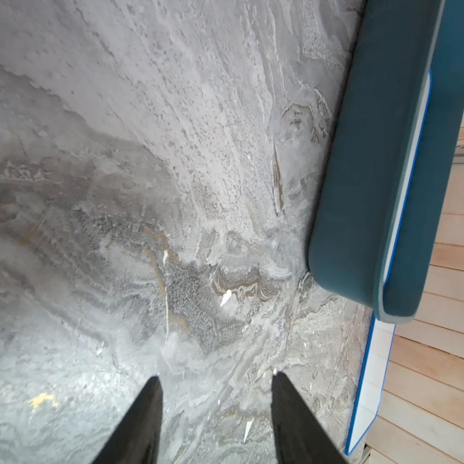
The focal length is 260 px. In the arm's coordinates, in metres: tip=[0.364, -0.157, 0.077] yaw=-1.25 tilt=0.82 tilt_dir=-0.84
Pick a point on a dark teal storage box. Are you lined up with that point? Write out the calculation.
Dark teal storage box: pixel (376, 161)
Spot straight below the gripper: (136, 323)
Offset right in the picture ≈ 0.181 m
Offset up in the picture ≈ 0.085 m
Picture right, in the arm's axes = (cos(yaw), sin(yaw)) = (cos(-1.25), sin(-1.25)) = (0.315, -0.949)
Picture up, in the arm's axes = (-sin(yaw), cos(yaw)) = (0.949, 0.315)
Move = offset right * picture right + offset up * picture up = 0.181 * (0.315, -0.949) + 0.085 * (0.949, 0.315) = (0.138, -0.145) m
New position = tip + move = (0.364, -0.157) + (0.138, -0.145) = (0.502, -0.302) m
Distance to move = sqrt(0.138^2 + (-0.145)^2) = 0.200 m
Lined up (within 0.02 m)? 0.200 >= 0.02, so no
